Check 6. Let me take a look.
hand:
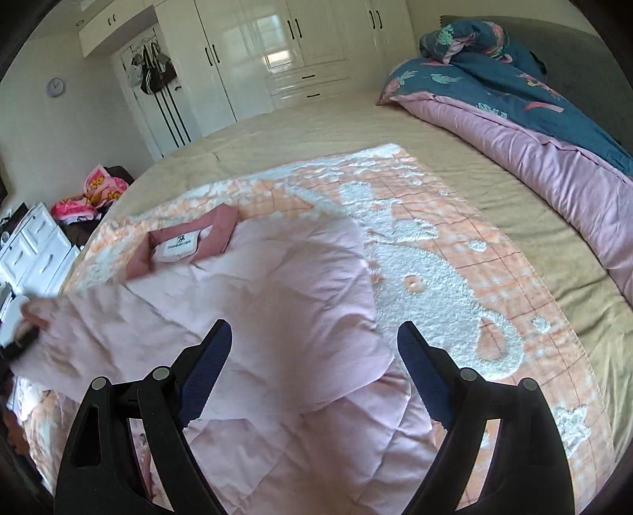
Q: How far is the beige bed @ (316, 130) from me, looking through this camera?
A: 73.4 cm
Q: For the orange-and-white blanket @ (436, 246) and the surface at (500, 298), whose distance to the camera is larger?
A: the orange-and-white blanket @ (436, 246)
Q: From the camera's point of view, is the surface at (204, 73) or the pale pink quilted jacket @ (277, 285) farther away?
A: the surface at (204, 73)
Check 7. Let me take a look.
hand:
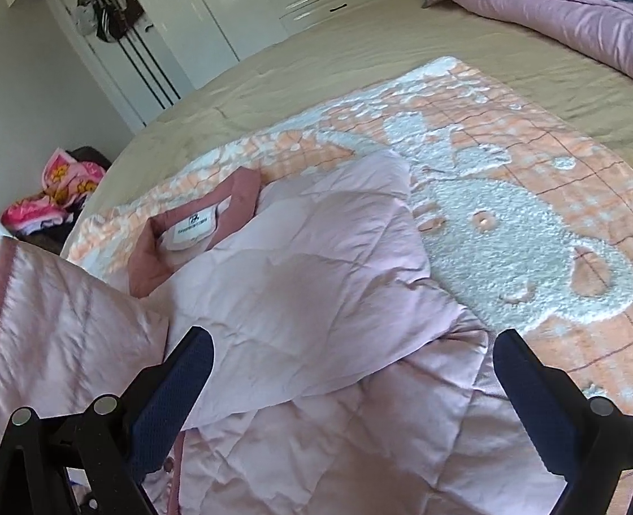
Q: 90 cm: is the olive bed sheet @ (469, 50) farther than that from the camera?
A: no
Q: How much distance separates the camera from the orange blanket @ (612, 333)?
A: 15.9 cm
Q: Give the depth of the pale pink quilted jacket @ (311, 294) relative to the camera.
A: 24.1 cm
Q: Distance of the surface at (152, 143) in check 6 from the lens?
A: 240.3 cm
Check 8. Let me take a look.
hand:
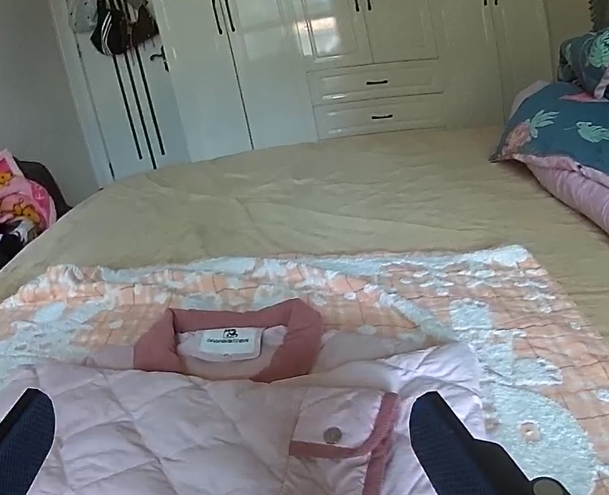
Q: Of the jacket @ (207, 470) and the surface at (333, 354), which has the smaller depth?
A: the jacket @ (207, 470)
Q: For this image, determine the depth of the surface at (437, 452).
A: 9.2 cm
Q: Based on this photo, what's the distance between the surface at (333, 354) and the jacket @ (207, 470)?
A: 20.8 cm
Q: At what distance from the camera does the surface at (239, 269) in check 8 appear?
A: 72.5 cm
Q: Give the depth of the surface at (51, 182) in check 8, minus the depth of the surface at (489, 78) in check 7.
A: 170.0 cm
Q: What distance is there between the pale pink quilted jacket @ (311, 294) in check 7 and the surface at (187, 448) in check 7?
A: 16.9 cm
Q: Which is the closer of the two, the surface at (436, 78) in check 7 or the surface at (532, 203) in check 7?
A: the surface at (532, 203) in check 7
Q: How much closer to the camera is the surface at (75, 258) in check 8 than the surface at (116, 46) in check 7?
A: 137.7 cm
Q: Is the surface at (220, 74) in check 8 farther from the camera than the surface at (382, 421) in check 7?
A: yes
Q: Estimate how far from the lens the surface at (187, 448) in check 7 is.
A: 24.1 cm
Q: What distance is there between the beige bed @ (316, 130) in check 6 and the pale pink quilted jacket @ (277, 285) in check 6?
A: 68.7 cm
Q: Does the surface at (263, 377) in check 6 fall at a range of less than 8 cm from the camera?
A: no
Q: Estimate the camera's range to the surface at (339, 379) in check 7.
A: 21.1 cm
